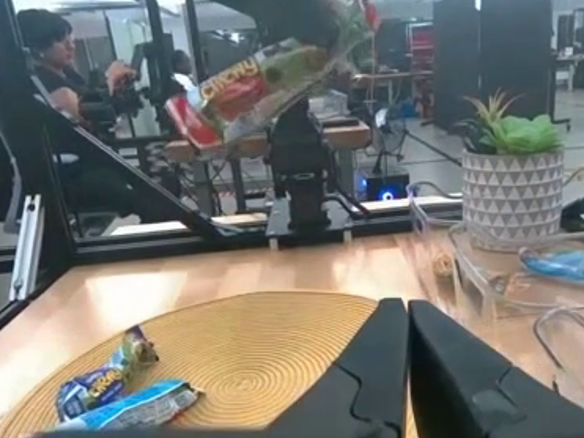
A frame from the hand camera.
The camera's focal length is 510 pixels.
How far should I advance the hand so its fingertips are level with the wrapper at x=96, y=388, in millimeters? 211 millimeters along the approach axis.
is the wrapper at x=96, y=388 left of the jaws Yes
